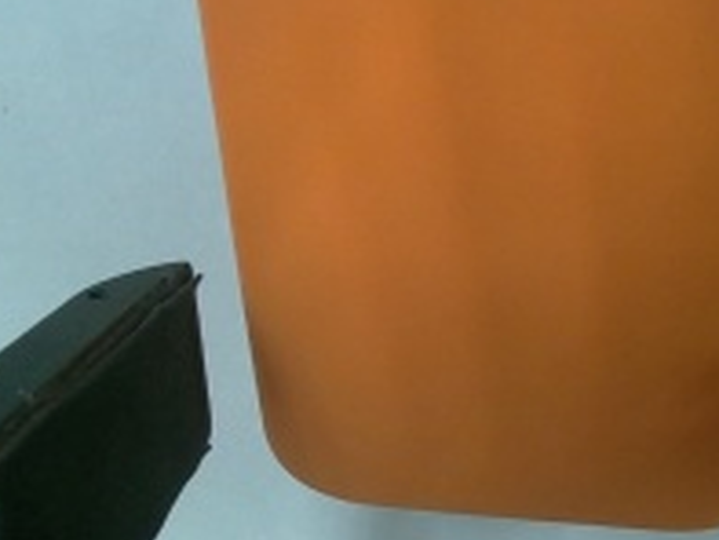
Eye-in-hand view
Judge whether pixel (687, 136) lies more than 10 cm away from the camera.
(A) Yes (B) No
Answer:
B
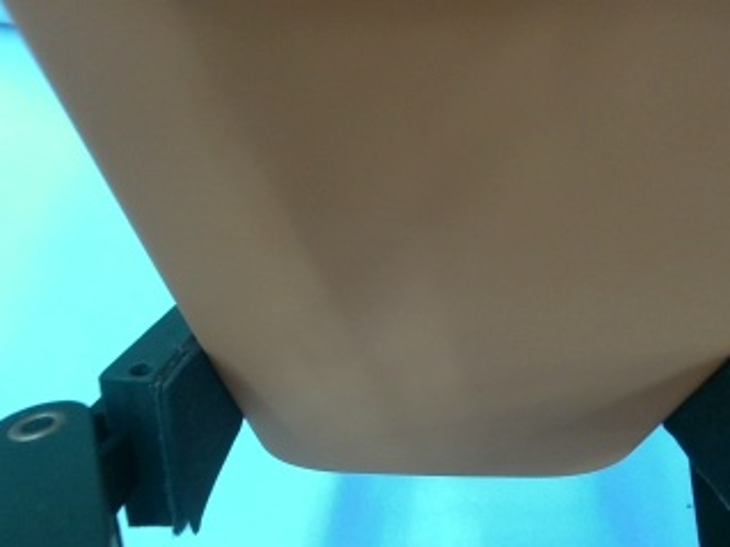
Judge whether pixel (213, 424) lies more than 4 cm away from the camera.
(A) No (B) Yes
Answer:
B
